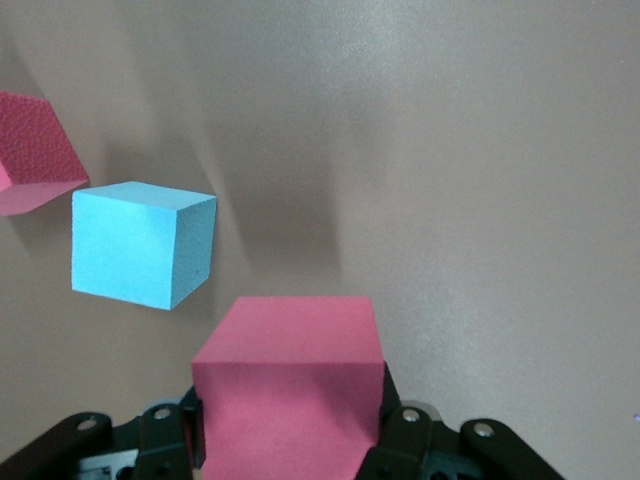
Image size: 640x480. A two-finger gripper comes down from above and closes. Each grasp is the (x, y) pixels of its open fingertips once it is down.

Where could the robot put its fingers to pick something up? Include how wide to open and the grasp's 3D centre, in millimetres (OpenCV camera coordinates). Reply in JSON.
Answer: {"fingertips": [[141, 174], [182, 304]], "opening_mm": 86, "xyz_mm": [-102, -1, 244]}

